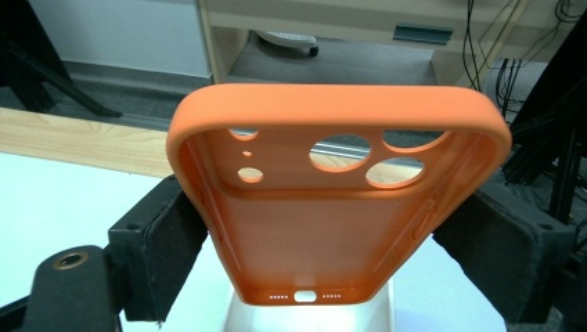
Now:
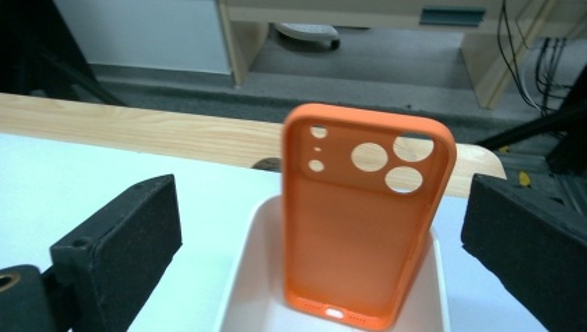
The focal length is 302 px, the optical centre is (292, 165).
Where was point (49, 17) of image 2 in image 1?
[18, 12]
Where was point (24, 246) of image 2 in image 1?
[20, 266]
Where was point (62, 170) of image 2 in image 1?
[54, 190]
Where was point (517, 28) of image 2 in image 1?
[479, 48]
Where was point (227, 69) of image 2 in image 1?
[207, 73]
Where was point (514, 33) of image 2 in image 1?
[477, 53]
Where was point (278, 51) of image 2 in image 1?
[258, 56]
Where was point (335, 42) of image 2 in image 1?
[314, 49]
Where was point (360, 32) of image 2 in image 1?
[338, 42]
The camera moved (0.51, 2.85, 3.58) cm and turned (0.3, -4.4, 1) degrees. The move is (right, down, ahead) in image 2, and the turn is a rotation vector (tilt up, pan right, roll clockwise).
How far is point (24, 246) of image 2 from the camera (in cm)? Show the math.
Match in image 1: (20, 266)
Lens distortion: small
With the camera's turn undone = (20, 266) rotated by (-0.3, 4.4, -1) degrees = (61, 266)
Parallax in x = 61 − 24 = 37 px
Pixels from centre = 61 − 292 = -231 px
Depth = (focal length × move right − pixels from centre × move ahead) / parallax = (302 × 0.51 − (-231) × 3.58) / 37 = (154.02 − (-826.98)) / 37 = 981 / 37 = 26.5 cm
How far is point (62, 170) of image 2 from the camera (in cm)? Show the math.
Match in image 1: (54, 190)
Lens distortion: small
With the camera's turn undone = (54, 190) rotated by (-0.3, 4.4, -1) degrees = (90, 194)
Parallax in x = 90 − 62 = 28 px
Pixels from centre = 90 − 292 = -202 px
Depth = (focal length × move right − pixels from centre × move ahead) / parallax = (302 × 0.51 − (-202) × 3.58) / 28 = (154.02 − (-723.16)) / 28 = 877.18 / 28 = 31.3 cm
